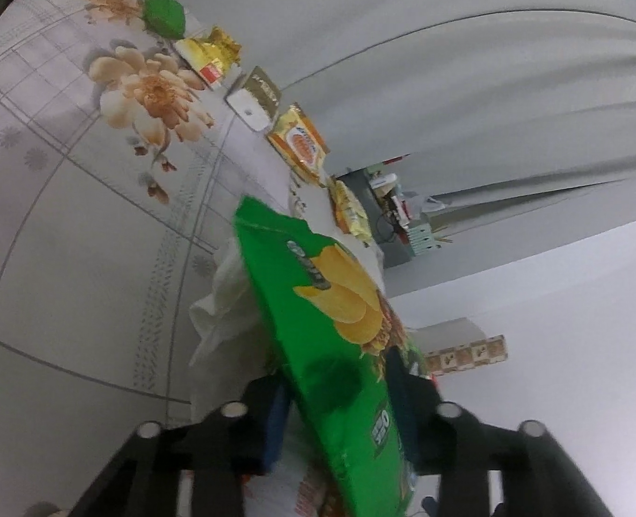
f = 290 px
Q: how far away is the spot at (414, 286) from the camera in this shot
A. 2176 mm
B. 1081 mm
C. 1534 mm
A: C.
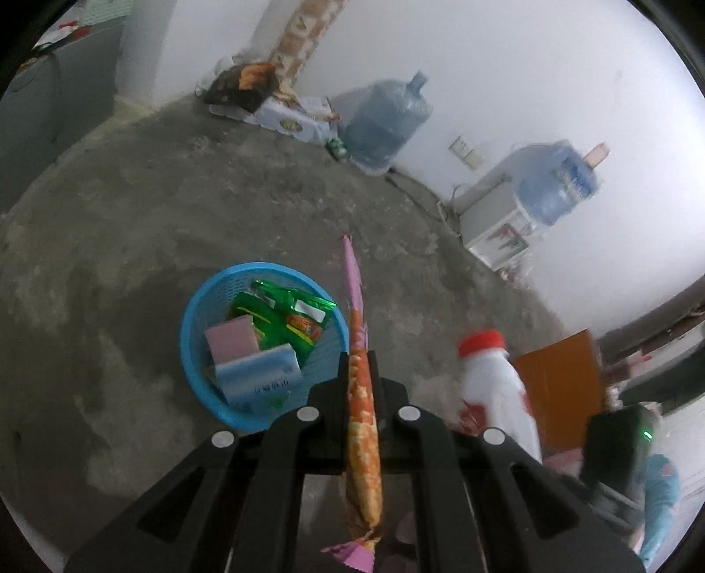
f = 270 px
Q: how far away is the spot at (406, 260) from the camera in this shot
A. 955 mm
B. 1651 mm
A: A.
